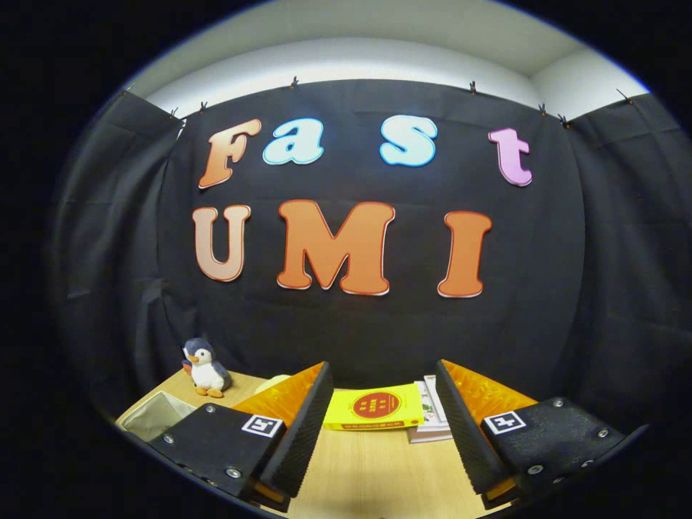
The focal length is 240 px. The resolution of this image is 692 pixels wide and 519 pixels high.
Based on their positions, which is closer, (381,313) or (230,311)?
(381,313)

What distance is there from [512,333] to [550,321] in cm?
18.7

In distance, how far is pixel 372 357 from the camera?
72.9 cm

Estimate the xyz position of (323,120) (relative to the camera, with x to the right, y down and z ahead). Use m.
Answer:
(-0.112, -0.606, 0.760)

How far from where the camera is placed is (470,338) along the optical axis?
679 millimetres

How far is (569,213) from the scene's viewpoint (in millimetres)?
599

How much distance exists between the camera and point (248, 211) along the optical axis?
80.0 cm

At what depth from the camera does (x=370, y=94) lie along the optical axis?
0.727 m

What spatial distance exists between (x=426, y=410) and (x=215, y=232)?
38.88 inches

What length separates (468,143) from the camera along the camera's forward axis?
2.189 feet

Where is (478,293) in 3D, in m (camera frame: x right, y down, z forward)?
(0.426, 0.127, 0.674)

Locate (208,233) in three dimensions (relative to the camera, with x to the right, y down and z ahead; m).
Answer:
(-0.564, -0.122, 0.845)

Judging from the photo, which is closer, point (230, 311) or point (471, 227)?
point (471, 227)

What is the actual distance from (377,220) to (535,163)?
0.696 metres

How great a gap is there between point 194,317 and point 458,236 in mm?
1148

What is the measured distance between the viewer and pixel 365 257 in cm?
72.2

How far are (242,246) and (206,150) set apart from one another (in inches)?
24.61

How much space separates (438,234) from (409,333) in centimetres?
37.6

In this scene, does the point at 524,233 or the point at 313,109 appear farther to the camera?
the point at 313,109

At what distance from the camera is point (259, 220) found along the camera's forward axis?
0.793 metres

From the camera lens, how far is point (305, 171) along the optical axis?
2.505ft
